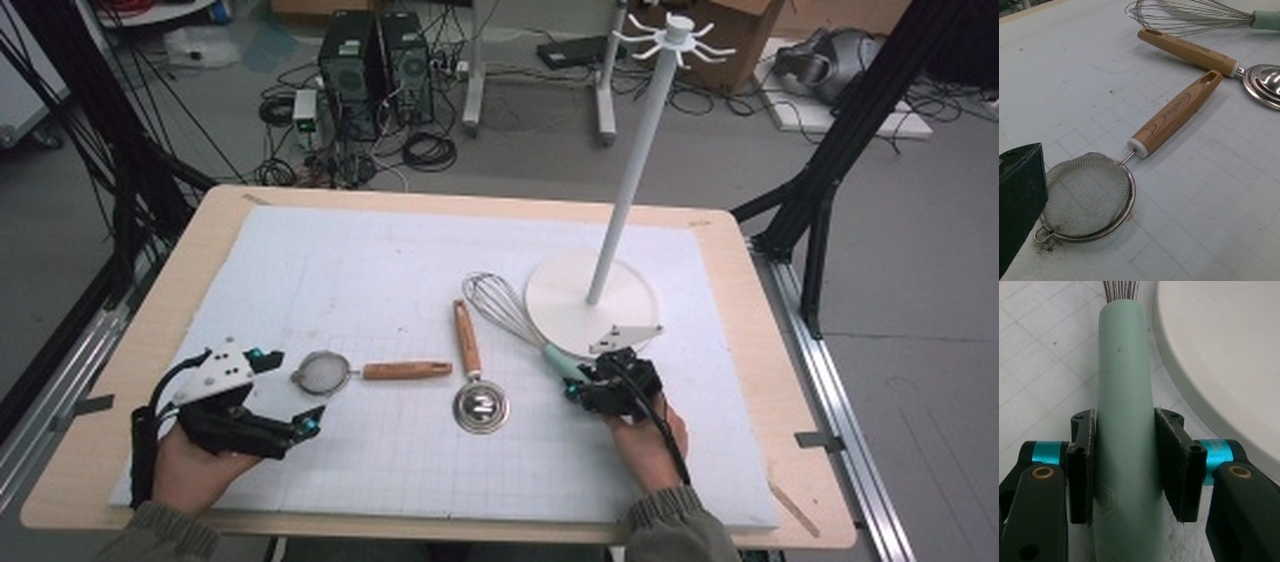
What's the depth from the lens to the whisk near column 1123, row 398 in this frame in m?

The depth is 0.089 m.

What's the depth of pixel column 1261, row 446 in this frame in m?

The depth is 0.110 m.

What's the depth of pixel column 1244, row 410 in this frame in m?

The depth is 0.115 m.

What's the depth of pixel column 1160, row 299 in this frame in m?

The depth is 0.137 m.

